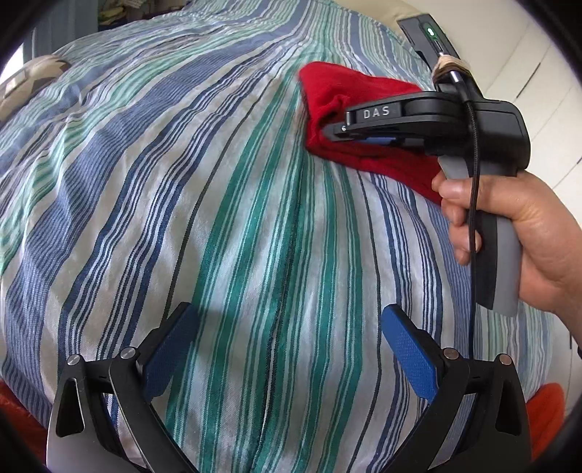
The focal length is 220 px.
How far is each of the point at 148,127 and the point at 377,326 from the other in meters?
0.215

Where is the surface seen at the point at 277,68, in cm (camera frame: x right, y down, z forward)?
(-1.4, -24.6, 25.3)

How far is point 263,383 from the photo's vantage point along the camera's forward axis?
0.286 ft

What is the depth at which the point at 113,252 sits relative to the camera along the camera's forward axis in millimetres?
92

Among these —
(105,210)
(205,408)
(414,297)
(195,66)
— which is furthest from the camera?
(195,66)

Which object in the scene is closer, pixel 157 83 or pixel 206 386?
pixel 206 386

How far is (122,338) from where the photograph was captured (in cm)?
7.6

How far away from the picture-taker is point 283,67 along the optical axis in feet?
0.854

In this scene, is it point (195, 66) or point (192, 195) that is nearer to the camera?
point (192, 195)

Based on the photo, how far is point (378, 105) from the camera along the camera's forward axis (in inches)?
4.12

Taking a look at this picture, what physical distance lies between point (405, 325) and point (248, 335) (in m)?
0.071

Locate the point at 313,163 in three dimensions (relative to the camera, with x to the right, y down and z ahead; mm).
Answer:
(20, -59, 165)

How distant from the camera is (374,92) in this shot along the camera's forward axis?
0.699 feet

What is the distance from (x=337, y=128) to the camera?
15.4 centimetres

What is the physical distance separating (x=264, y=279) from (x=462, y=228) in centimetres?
12.4

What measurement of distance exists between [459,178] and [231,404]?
174mm

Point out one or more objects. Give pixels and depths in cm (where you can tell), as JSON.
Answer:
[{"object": "striped bedspread", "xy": [218, 218], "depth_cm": 11.9}, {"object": "pillow", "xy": [33, 80]}, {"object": "small red garment", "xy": [338, 95], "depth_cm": 18.7}]

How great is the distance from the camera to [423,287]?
137 millimetres
